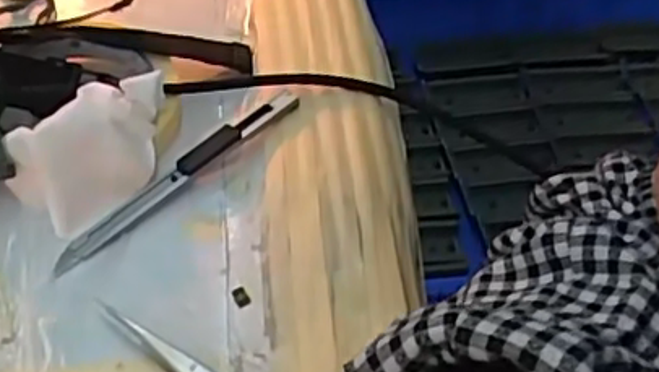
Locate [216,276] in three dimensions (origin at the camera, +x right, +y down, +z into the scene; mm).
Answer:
(-47, 38, 381)

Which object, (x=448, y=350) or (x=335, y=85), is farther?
(x=335, y=85)

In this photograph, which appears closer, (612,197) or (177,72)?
(612,197)

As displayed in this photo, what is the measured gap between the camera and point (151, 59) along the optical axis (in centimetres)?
44.1

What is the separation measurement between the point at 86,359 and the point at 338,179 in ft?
0.442

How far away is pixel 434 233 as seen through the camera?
77.4 cm

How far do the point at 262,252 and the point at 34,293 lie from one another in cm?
9.4

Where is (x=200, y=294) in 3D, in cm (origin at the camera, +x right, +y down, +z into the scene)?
(-5.3, 4.5, 37.5)

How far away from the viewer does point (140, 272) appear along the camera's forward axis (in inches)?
14.92

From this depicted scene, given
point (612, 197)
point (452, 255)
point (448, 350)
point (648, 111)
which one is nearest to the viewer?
point (448, 350)

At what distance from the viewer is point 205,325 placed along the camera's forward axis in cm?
36.4

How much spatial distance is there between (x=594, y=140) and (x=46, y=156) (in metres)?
0.596

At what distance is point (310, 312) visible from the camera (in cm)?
36.7

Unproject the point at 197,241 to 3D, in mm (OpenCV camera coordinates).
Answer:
(-57, 24, 393)

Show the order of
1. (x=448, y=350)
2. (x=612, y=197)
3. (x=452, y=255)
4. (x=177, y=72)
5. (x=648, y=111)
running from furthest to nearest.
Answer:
(x=648, y=111) > (x=452, y=255) > (x=177, y=72) > (x=612, y=197) > (x=448, y=350)

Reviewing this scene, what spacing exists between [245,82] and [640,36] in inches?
24.50

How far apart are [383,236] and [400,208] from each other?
0.071 ft

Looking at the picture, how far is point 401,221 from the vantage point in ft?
1.342

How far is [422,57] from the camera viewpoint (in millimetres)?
903

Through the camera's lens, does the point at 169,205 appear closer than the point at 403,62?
Yes

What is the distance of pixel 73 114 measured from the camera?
1.270 feet

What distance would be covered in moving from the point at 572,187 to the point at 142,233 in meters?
0.185

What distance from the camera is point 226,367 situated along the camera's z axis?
35.1 centimetres
